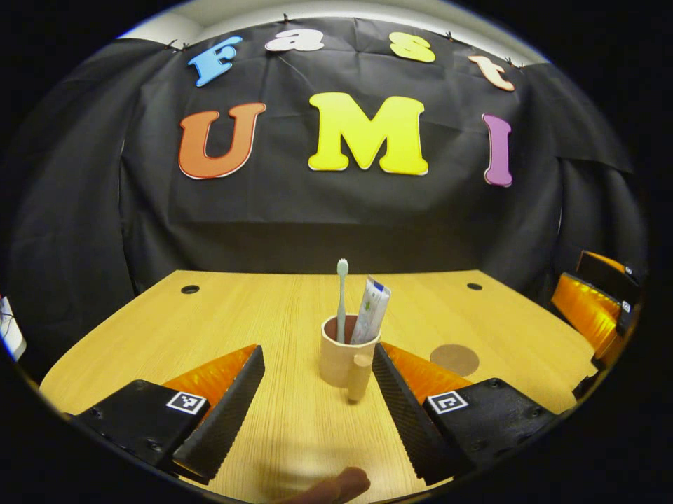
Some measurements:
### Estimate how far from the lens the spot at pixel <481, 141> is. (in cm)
53.5 cm

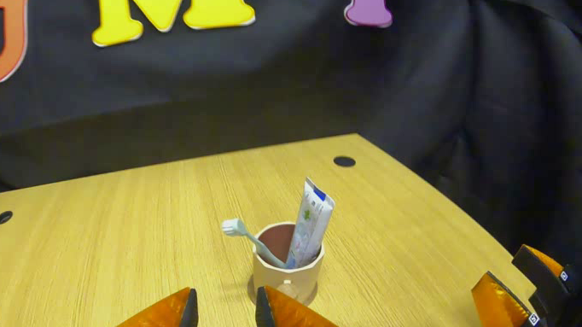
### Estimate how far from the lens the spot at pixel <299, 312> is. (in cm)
11.0 cm

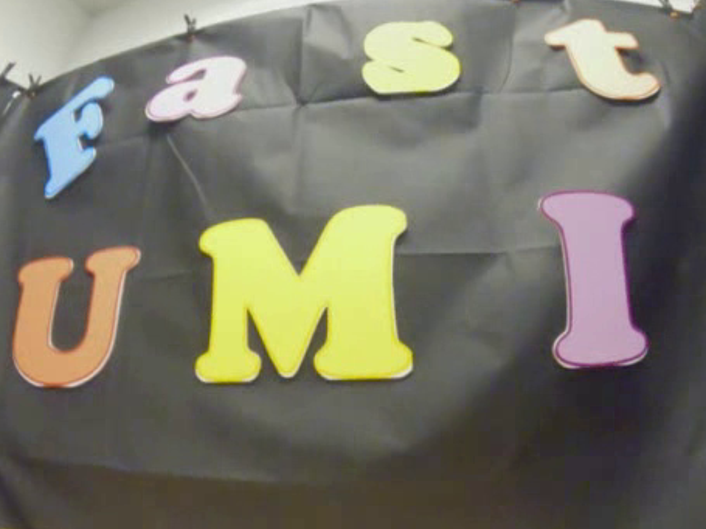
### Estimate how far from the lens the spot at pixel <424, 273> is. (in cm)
79.3 cm

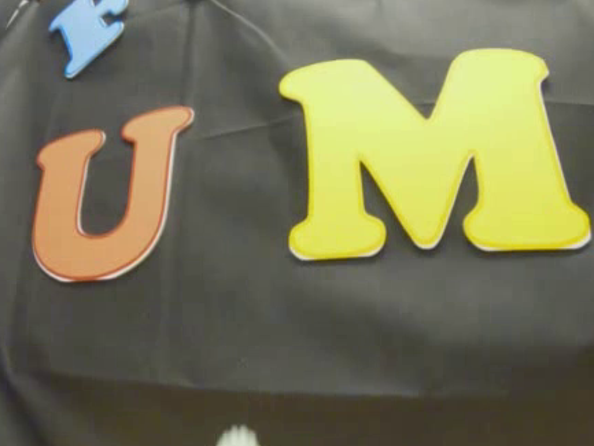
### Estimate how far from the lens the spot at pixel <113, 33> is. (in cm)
82.1 cm

